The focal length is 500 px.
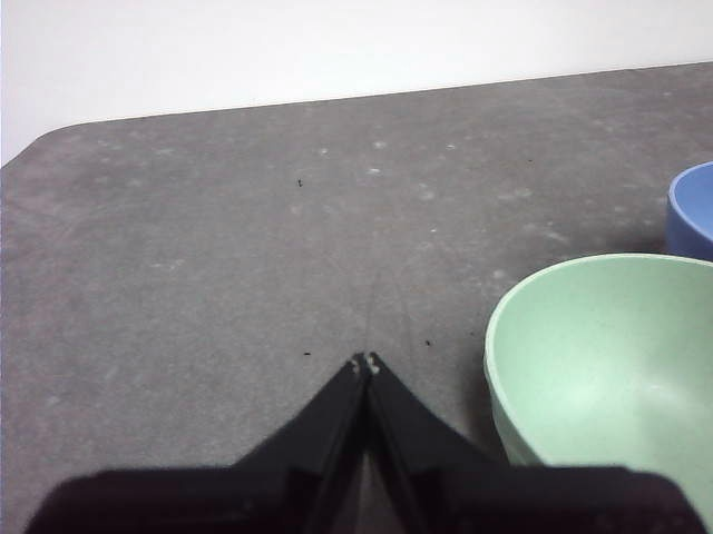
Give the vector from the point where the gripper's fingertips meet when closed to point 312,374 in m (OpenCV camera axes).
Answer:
(-0.031, 0.036, 0.163)

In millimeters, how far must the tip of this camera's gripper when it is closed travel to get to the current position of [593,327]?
162

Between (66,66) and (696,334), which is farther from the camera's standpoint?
(66,66)

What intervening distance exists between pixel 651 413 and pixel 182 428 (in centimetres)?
23.5

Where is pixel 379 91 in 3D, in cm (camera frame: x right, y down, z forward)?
(2.1, -26.4, 75.9)

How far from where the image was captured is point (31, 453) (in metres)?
0.26

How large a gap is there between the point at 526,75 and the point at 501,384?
27.68 inches

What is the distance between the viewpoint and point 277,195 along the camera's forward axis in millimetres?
498

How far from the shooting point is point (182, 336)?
1.087 feet

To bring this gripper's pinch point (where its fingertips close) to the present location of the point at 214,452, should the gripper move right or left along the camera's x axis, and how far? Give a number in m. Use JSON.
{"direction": "left", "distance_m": 0.076}

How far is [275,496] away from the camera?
5.4 centimetres

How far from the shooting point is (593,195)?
455 millimetres

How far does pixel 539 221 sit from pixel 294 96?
0.46 metres

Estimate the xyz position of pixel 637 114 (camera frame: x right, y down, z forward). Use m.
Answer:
(0.332, -0.188, 0.619)

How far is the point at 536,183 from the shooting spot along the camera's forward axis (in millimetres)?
484

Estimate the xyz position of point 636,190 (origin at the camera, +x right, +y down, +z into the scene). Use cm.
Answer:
(24.4, -7.0, 45.8)

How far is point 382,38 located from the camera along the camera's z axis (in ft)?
2.35

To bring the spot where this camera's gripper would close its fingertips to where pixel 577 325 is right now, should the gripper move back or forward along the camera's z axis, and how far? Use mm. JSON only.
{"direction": "forward", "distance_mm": 114}

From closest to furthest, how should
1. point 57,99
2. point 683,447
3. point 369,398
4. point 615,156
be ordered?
point 369,398, point 683,447, point 615,156, point 57,99

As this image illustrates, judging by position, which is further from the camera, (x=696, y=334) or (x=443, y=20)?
(x=443, y=20)

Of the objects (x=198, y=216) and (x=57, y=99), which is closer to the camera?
(x=198, y=216)

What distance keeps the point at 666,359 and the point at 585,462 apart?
69mm

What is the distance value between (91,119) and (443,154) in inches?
19.92

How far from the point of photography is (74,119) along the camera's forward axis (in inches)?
28.08

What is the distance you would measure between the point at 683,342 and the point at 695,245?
5.4 centimetres

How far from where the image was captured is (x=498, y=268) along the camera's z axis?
14.63 inches

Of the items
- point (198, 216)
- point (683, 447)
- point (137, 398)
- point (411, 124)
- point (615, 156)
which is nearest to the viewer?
point (683, 447)
